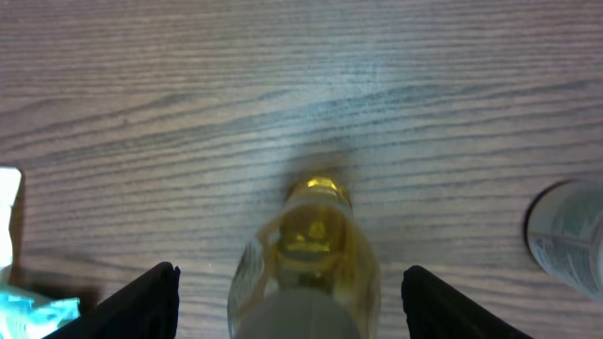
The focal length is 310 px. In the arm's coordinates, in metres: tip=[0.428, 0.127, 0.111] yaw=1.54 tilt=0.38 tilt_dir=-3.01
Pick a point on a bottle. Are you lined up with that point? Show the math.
Bottle: at (563, 229)
Where the gripper would land: (310, 210)
Gap right in the image ~ 0.140 m
Gap up in the image ~ -0.001 m
Image right, in the arm's axes = (cos(yaw), sin(yaw)) = (cos(1.54), sin(1.54)) = (0.031, 1.000)
Image up, in the arm's axes = (-sin(yaw), cos(yaw)) = (-1.000, 0.031)
Move = gap right * image right + gap up * image up = 0.140 * (0.031, 1.000) + (-0.001) * (-1.000, 0.031) = (0.005, 0.140) m
Target = tip + move = (0.428, 0.127) + (0.005, 0.140) = (0.433, 0.267) m
Distance to move = sqrt(0.005**2 + 0.140**2) = 0.140 m
Lined up (within 0.02 m)? 0.140 >= 0.02, so no
